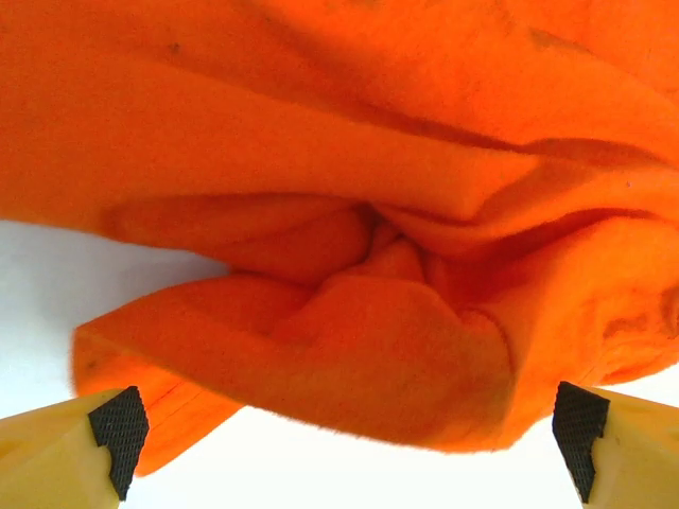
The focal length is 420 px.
I need to know which of the spot at pixel (243, 449) and the spot at pixel (211, 80) is farther from the camera.
Answer: the spot at pixel (243, 449)
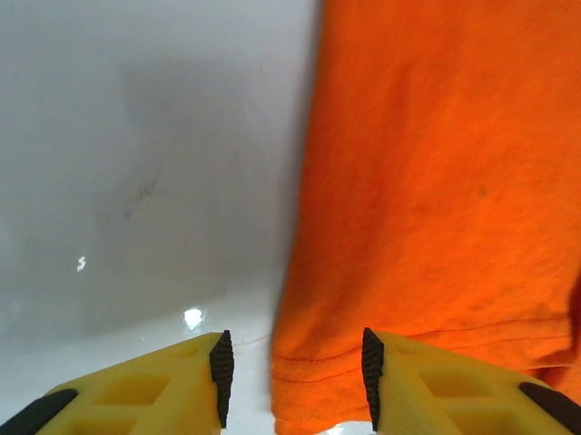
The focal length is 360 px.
I need to know which of the spot at pixel (555, 285) and the spot at pixel (257, 62) is farther from the camera.
Answer: the spot at pixel (555, 285)
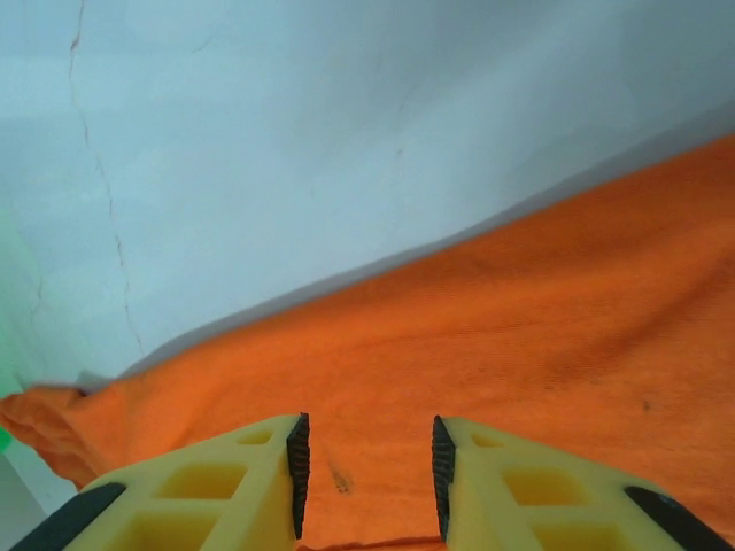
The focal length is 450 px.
I need to know which of the spot at pixel (279, 310) and the spot at pixel (571, 229) is farther from the camera.
Answer: the spot at pixel (279, 310)
